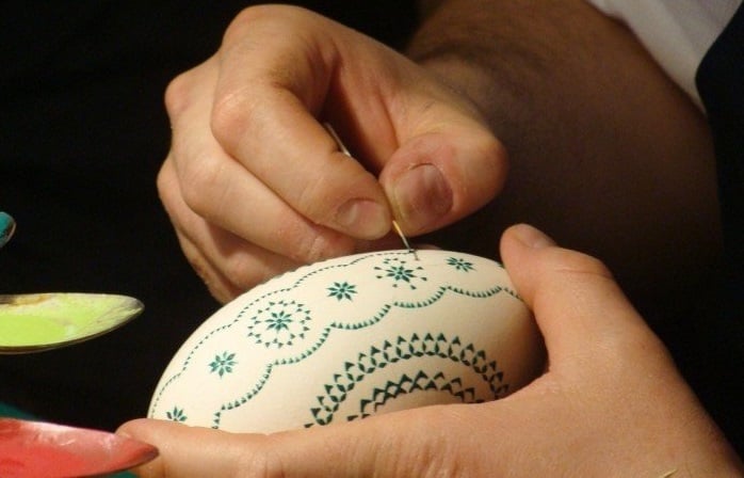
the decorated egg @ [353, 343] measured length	78 millimetres
